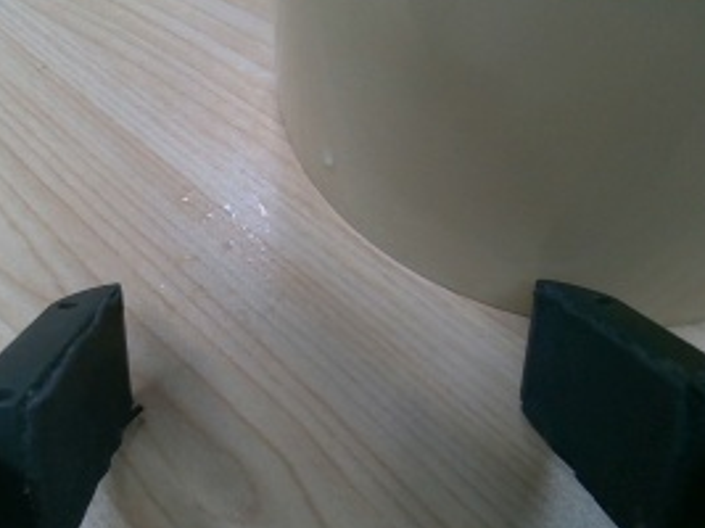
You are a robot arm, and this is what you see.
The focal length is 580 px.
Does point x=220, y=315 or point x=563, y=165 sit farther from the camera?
point x=220, y=315
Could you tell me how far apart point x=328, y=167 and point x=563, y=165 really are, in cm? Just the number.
4.8
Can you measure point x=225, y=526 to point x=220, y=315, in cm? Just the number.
3.9
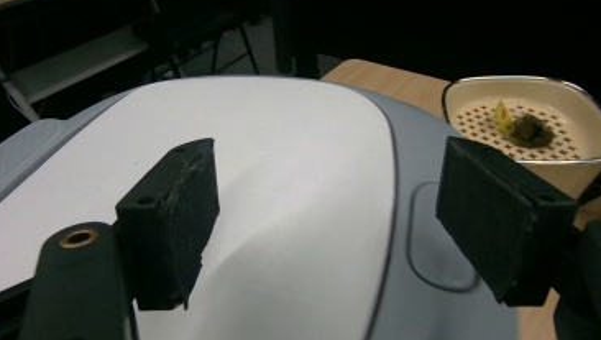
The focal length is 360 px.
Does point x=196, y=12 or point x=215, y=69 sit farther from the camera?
point x=215, y=69
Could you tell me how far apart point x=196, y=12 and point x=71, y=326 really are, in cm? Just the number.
201.9
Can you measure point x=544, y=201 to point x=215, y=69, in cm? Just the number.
223.5
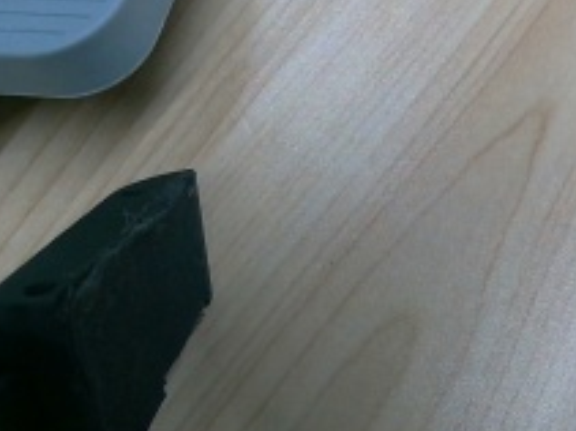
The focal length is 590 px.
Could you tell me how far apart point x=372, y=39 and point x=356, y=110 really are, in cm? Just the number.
1.8
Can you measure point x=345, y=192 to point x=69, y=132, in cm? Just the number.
5.6
